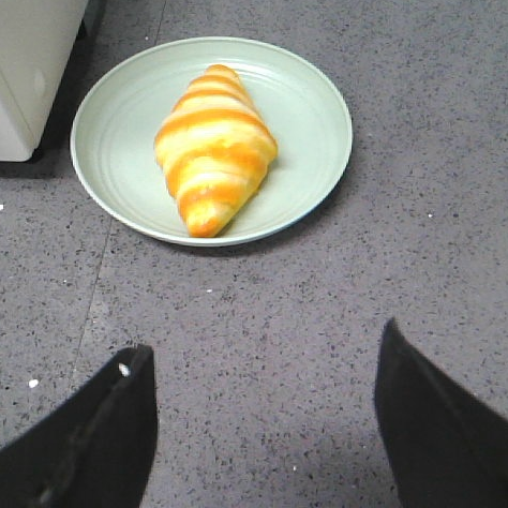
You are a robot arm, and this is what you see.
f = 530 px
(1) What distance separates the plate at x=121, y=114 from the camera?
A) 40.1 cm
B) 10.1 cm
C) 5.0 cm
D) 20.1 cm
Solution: A) 40.1 cm
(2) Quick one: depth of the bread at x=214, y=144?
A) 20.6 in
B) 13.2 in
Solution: B) 13.2 in
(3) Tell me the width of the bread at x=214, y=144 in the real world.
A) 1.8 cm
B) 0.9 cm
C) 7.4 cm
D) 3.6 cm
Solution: C) 7.4 cm
